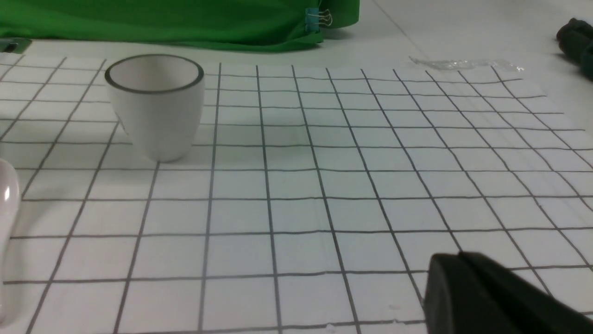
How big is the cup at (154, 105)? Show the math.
Actual size ≈ 9.3 cm
Edges: (154, 54), (154, 160)
Apparent size = 160 - 54 = 106 px
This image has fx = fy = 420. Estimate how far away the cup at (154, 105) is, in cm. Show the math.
Depth = focal length · actual size / apparent size = 420 · 9.3 / 106 = 36.8 cm
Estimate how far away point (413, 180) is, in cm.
38.5
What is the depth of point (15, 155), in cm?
36.5
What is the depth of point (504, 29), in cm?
78.5
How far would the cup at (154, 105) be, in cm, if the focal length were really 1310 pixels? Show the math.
Depth = focal length · actual size / apparent size = 1310 · 9.3 / 106 = 114.9 cm
